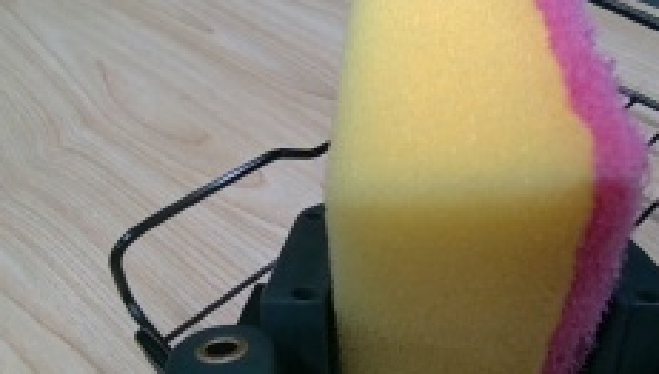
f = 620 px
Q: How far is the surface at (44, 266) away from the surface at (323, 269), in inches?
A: roughly 8 in
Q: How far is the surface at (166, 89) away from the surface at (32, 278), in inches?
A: roughly 5 in
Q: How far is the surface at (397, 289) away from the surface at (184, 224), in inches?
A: roughly 8 in
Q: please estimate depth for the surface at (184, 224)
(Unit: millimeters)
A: 261 mm or so.
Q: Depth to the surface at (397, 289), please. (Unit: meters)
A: 0.07 m.
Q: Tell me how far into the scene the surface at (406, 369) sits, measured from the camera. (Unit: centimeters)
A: 7 cm from the camera.
